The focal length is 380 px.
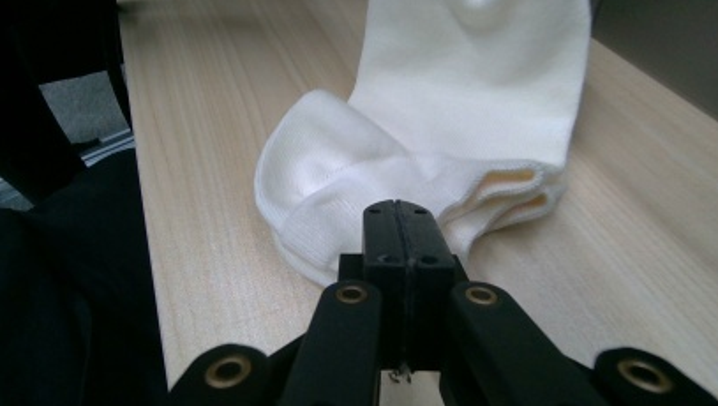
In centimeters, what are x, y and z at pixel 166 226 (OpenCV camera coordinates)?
(-7.6, 0.9, 15.1)

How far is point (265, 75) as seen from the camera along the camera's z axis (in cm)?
18.9

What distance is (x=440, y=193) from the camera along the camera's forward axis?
106 millimetres

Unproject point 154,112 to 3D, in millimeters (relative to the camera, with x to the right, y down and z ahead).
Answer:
(-101, -45, 188)

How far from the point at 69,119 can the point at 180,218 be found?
3.377ft

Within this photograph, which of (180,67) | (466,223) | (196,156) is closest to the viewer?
(466,223)

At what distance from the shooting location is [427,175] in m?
0.110

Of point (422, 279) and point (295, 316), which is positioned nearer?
point (422, 279)

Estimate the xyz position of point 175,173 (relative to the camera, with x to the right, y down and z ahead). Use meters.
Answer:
(-0.079, -0.013, 0.165)

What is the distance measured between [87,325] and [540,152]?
0.228 m

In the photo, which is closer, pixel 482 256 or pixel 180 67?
pixel 482 256

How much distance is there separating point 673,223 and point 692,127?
41 mm

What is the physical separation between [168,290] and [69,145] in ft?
1.059

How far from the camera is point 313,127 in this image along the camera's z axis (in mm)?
122

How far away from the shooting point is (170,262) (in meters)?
0.143

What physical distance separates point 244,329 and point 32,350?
12.9 centimetres

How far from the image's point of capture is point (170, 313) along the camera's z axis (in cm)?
13.2

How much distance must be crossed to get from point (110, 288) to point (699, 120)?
0.292m

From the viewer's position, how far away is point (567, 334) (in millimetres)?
110

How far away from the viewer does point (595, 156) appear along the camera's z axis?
0.136 meters

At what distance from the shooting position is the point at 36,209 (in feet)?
0.835

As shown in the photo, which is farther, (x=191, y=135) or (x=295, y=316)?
(x=191, y=135)

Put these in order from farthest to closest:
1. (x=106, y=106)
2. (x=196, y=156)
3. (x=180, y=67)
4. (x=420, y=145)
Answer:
(x=106, y=106)
(x=180, y=67)
(x=196, y=156)
(x=420, y=145)
